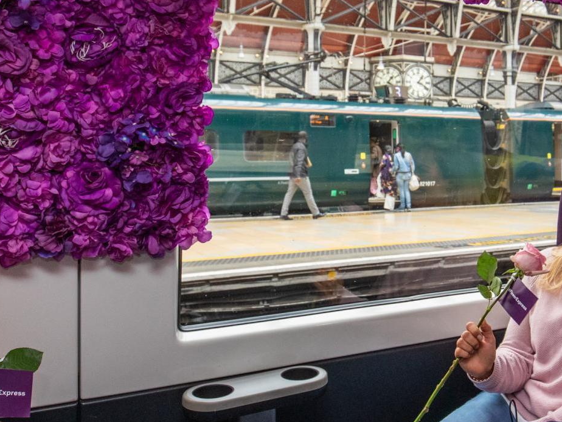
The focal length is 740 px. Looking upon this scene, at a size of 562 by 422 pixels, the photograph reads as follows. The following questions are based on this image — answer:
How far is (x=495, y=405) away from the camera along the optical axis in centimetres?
245

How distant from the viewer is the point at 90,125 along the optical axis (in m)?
2.33

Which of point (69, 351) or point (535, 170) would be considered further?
point (535, 170)

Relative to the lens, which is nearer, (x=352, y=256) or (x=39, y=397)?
(x=39, y=397)

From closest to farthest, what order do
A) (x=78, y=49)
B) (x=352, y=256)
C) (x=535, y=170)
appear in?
(x=78, y=49), (x=352, y=256), (x=535, y=170)

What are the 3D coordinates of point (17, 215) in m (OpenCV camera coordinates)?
(-0.78, 0.01, 2.30)

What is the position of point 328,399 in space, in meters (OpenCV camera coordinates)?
(0.19, 0.70, 2.90)

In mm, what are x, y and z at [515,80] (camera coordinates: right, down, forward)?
(1282, -710, 3914)

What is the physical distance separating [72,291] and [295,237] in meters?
1.26

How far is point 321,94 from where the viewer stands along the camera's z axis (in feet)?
11.9

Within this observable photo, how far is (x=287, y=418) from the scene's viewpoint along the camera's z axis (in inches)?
112

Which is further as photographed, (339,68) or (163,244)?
(339,68)

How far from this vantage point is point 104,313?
2.53 metres

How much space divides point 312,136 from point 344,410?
4.48 feet

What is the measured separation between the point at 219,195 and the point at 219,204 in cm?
4

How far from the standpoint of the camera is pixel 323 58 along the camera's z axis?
3575 mm

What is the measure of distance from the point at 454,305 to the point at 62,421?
5.24 ft

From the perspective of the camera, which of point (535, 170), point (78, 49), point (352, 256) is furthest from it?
point (535, 170)

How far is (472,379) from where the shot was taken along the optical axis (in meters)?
2.35

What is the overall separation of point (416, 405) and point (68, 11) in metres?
2.02

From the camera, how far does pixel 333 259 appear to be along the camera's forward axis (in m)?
3.55

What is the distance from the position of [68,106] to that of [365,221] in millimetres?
2020

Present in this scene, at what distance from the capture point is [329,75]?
143 inches
